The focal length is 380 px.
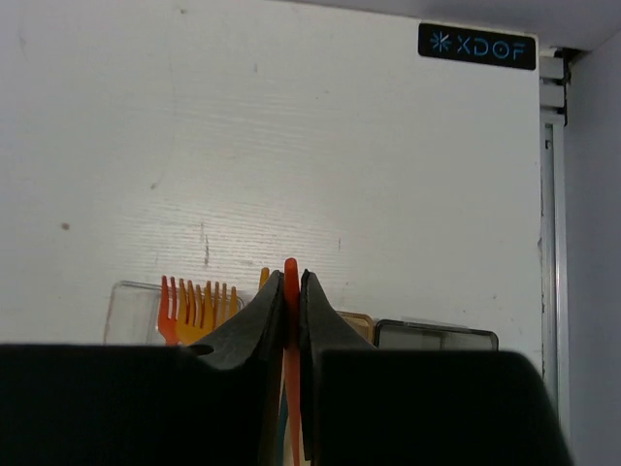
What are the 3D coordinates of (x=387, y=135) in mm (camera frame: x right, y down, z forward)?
(66, -88, 324)

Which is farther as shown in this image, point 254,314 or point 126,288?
point 126,288

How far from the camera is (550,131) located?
361 mm

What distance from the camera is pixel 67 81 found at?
0.31 meters

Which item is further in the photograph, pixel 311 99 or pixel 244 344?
pixel 311 99

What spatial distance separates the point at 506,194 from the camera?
0.32m

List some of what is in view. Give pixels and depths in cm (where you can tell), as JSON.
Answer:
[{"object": "orange utensil", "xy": [291, 280]}, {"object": "containers", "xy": [436, 333], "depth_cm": 30.2}]

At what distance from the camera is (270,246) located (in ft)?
1.00

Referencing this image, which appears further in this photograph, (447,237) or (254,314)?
(447,237)

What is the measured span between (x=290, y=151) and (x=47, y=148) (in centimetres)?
19.6

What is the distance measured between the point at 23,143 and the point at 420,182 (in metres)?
0.33

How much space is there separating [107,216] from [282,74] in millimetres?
186

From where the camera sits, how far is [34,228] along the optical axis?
0.960 ft

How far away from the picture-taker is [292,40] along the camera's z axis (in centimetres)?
33.0

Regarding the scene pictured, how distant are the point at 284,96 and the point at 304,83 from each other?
0.02 metres

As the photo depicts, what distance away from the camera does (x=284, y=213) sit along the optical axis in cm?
30.8

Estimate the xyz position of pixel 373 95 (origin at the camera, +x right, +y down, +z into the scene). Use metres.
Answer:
(0.054, -0.124, 0.328)

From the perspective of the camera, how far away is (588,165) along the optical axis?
34.0 centimetres
